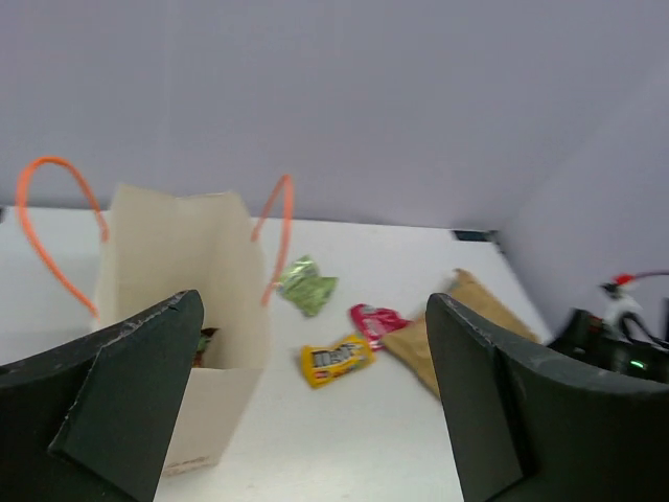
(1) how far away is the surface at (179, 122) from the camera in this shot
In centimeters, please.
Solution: roughly 59.8 cm
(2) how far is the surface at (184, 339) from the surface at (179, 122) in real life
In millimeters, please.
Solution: roughly 541 mm
